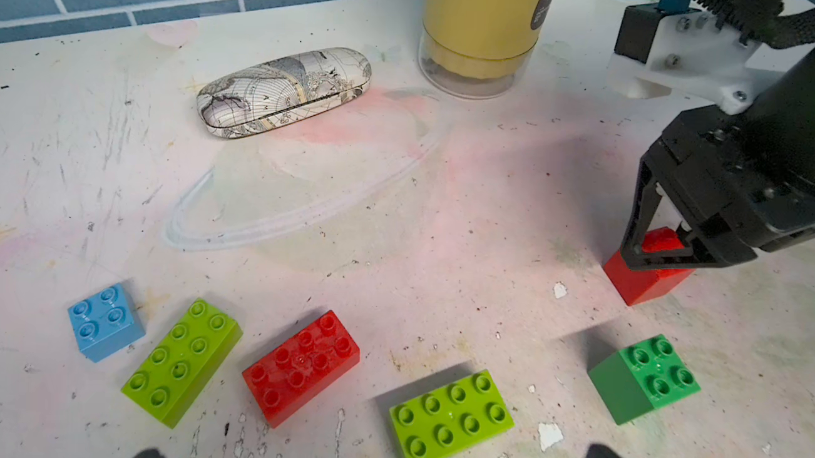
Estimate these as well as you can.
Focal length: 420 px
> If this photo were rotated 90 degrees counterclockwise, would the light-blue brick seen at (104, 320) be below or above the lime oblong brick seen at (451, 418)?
Below
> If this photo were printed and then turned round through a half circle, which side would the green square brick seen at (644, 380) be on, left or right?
Left
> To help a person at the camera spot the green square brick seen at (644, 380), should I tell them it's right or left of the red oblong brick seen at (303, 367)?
Right
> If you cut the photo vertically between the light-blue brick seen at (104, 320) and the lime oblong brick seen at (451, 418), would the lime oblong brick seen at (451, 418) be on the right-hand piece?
Yes
